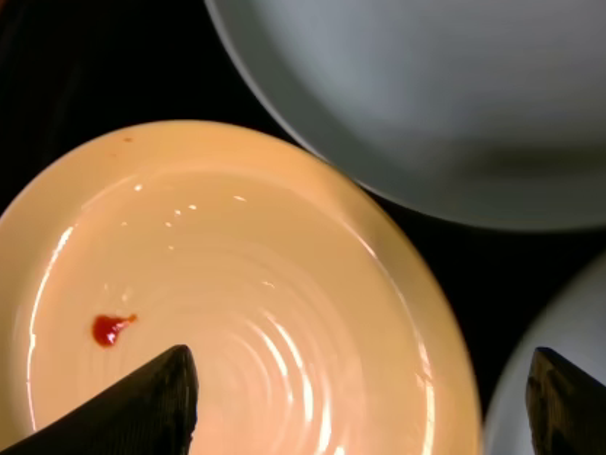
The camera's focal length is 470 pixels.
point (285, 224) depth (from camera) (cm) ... 15.8
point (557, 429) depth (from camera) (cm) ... 8.1
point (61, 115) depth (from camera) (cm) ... 19.0
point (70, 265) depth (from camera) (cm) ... 18.5
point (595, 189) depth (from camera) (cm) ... 12.0
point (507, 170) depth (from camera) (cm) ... 13.4
